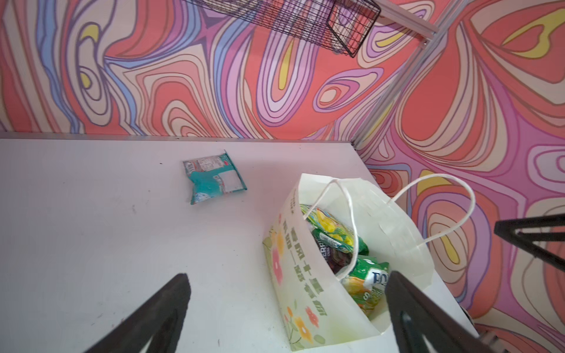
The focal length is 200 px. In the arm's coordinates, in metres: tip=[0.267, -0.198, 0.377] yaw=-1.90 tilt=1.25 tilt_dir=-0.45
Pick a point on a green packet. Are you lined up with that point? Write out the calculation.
Green packet: at (330, 231)
Going straight down, the gripper lands at: (208, 350)
Gap right in the image ≈ 0.152 m
Gap up in the image ≈ 0.142 m
Image right, in the arm's axes = (cos(yaw), sin(yaw)) = (cos(-1.90), sin(-1.90)) = (-0.323, -0.946)
Image up, in the arm's axes = (-sin(yaw), cos(yaw)) = (0.946, -0.323)
Move = gap right × image right + gap up × image up = 0.152 × (-0.323, -0.946) + 0.142 × (0.946, -0.323) = (0.085, -0.190) m
Goal = tip + move = (0.267, -0.198) + (0.085, -0.190) = (0.352, -0.388) m
Length of the move = √(0.085² + (-0.190)²) = 0.208 m
Lined up (within 0.02 m)? 0.208 ≥ 0.02, so no
